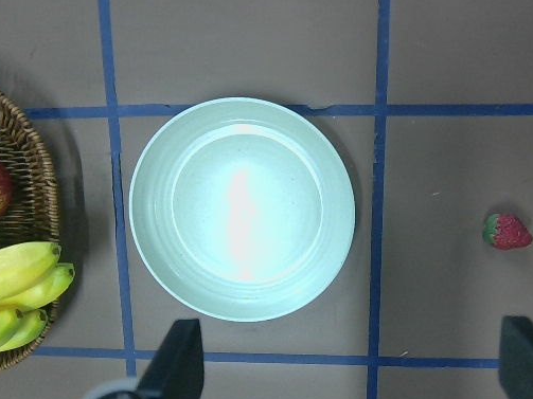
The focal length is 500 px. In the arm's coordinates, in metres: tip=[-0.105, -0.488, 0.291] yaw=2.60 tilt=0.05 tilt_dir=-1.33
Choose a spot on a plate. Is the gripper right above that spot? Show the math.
Plate: pixel (244, 212)
Where the gripper would land: (346, 199)
Error right in the picture ≈ -0.092 m
Error up in the picture ≈ -0.012 m
Picture right, in the arm's axes = (cos(yaw), sin(yaw)) = (cos(2.60), sin(2.60)) = (-0.857, 0.516)
Picture up, in the arm's axes = (-sin(yaw), cos(yaw)) = (-0.516, -0.857)
Move = error right · picture right + error up · picture up = -0.092 · (-0.857, 0.516) + (-0.012) · (-0.516, -0.857) = (0.085, -0.037) m
Goal = tip + move = (-0.105, -0.488) + (0.085, -0.037) = (-0.020, -0.525) m
Distance to move = √(0.085² + (-0.037)²) = 0.093 m
Lined up (within 0.02 m)? 0.093 ≥ 0.02, so no
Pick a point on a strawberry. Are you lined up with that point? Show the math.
Strawberry: pixel (504, 231)
Where the gripper would land: (346, 199)
Error right in the picture ≈ 0.131 m
Error up in the picture ≈ -0.026 m
Picture right, in the arm's axes = (cos(yaw), sin(yaw)) = (cos(2.60), sin(2.60)) = (-0.857, 0.516)
Picture up, in the arm's axes = (-sin(yaw), cos(yaw)) = (-0.516, -0.857)
Move = error right · picture right + error up · picture up = 0.131 · (-0.857, 0.516) + (-0.026) · (-0.516, -0.857) = (-0.099, 0.090) m
Goal = tip + move = (-0.105, -0.488) + (-0.099, 0.090) = (-0.204, -0.398) m
Distance to move = √((-0.099)² + 0.090²) = 0.134 m
Lined up (within 0.02 m)? 0.134 ≥ 0.02, so no
